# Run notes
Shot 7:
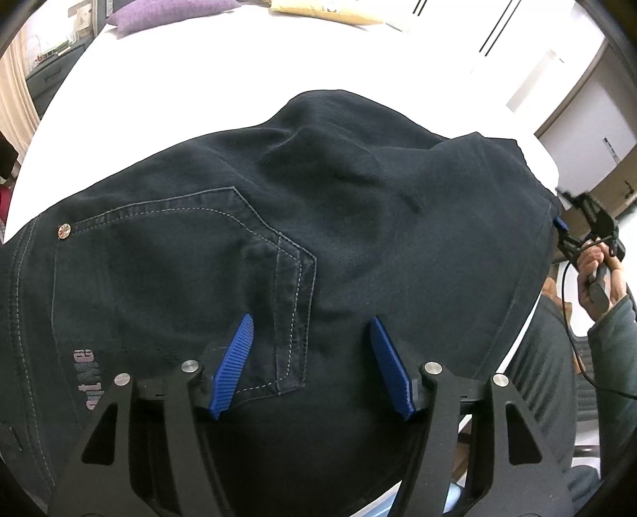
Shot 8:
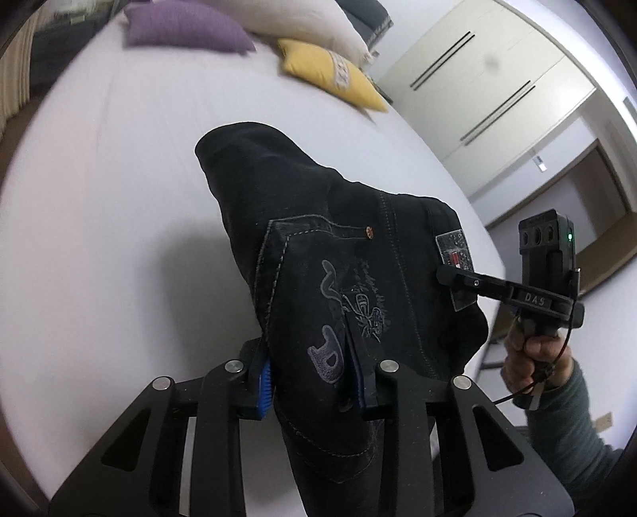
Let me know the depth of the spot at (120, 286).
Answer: 20 cm
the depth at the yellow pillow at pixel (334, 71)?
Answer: 79 cm
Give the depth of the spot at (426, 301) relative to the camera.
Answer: 26 cm
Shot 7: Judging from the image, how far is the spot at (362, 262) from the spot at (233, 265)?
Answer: 7 cm
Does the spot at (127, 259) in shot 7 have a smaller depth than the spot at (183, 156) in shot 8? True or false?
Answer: true
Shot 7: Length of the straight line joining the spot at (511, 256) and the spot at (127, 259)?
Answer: 26 cm
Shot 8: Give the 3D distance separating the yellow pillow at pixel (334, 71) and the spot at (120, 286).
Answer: 104 cm
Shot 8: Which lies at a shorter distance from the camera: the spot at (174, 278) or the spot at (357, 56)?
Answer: the spot at (174, 278)
